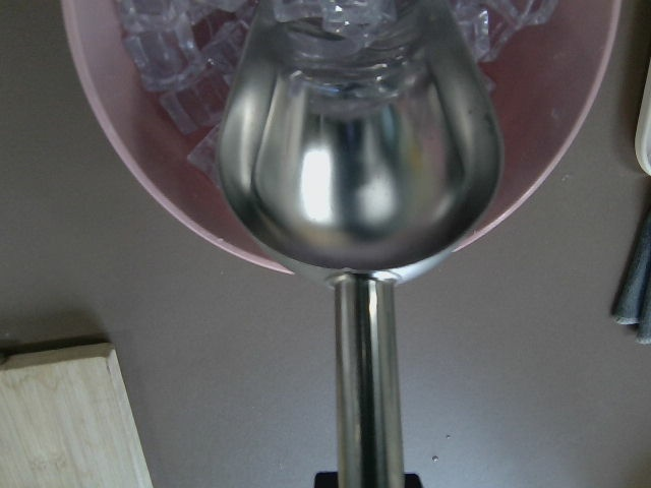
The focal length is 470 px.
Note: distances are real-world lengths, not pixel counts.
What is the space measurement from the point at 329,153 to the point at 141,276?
0.651 ft

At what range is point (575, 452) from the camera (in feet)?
1.352

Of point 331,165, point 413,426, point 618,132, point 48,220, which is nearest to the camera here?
point 331,165

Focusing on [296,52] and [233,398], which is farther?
[233,398]

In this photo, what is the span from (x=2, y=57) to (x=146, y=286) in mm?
139

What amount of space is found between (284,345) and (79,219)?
0.147m

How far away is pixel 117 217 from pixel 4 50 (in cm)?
9.6

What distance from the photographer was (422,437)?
1.217ft

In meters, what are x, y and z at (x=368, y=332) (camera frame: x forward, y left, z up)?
(0.104, -0.009, -0.020)

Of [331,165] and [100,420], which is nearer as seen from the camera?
[331,165]

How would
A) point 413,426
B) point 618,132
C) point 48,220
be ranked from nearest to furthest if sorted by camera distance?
1. point 48,220
2. point 618,132
3. point 413,426

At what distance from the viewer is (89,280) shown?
276 mm

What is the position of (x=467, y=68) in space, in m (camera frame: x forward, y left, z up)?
(0.132, -0.039, 0.049)

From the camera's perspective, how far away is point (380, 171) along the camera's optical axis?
0.395 ft

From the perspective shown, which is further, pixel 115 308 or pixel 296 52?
pixel 115 308

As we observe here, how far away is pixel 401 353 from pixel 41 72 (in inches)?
10.86

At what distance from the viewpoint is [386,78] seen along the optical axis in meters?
0.131

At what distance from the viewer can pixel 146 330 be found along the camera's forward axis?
294 millimetres

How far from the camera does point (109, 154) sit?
0.254 metres

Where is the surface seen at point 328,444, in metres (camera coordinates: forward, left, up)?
(0.355, -0.001, -0.153)

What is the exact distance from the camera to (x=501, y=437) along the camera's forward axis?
388 mm

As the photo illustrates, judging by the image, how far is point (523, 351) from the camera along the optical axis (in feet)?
1.179

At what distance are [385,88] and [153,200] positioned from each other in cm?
18.2
